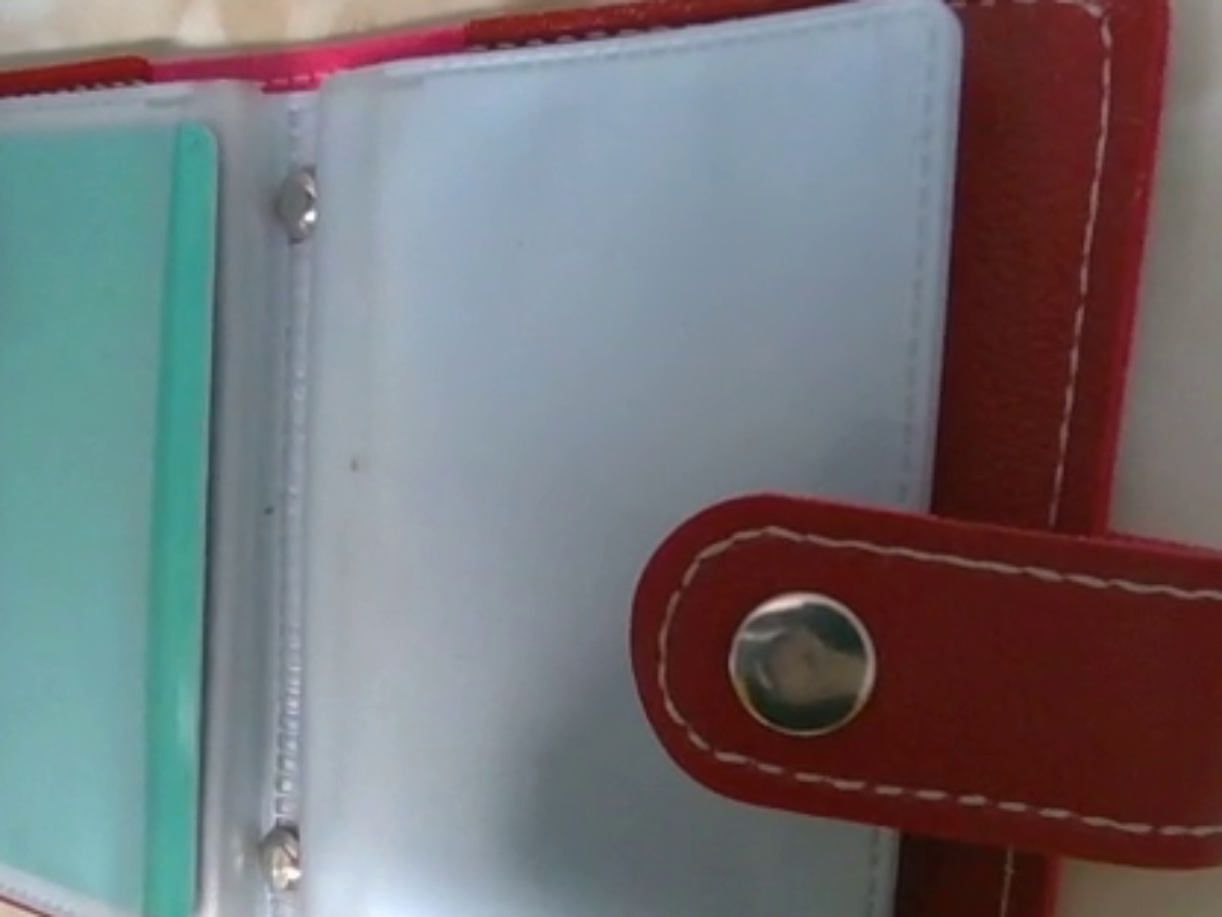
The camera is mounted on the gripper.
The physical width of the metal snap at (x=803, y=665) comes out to 0.011 meters.
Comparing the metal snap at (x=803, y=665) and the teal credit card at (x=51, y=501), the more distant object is the teal credit card.
